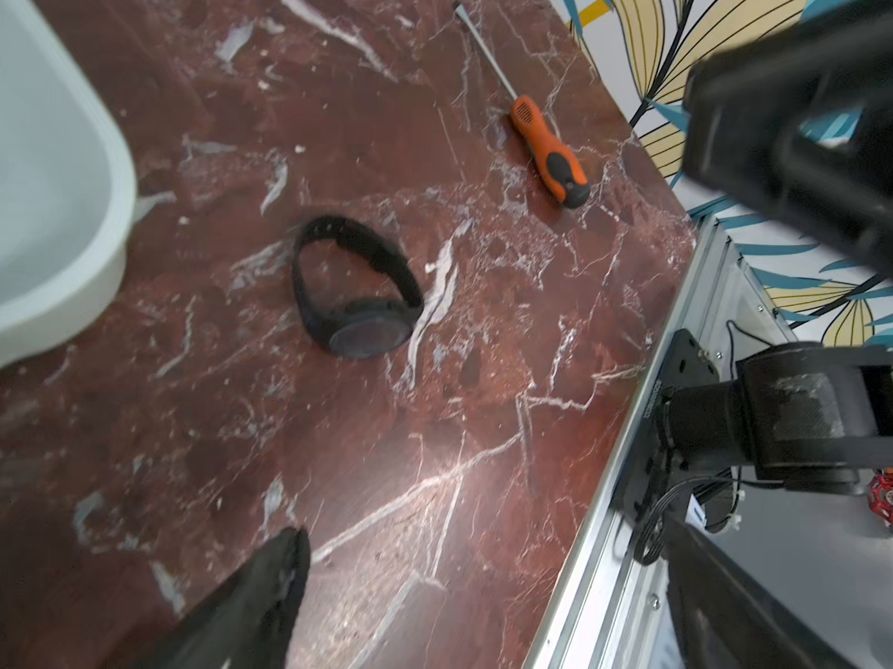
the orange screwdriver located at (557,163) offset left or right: 6cm to the right
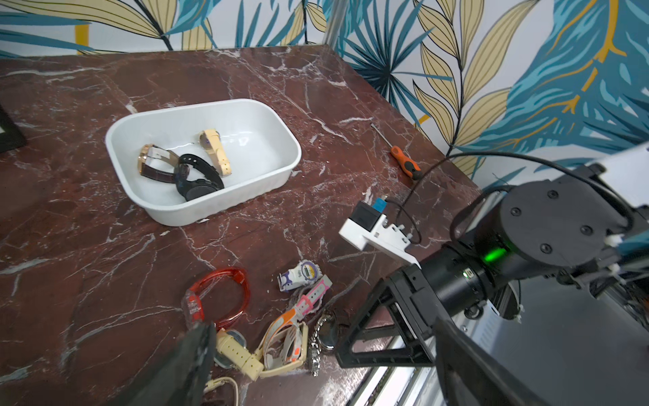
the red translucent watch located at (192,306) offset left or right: 14cm to the left
